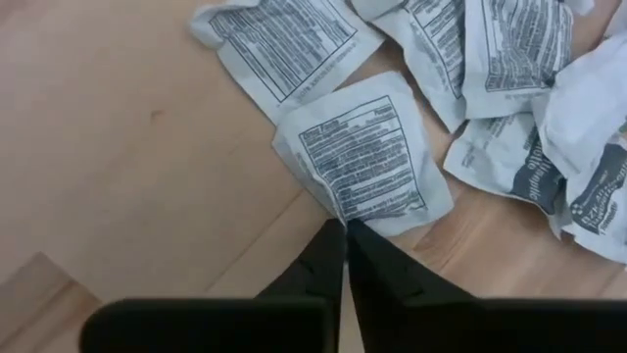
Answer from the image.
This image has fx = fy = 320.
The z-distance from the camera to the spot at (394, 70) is 83 mm.
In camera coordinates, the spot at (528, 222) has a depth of 86 mm.
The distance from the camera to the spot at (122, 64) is 73 mm.
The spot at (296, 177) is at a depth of 76 mm.
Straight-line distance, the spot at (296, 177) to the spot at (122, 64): 48 mm.
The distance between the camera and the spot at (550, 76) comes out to 84 mm.
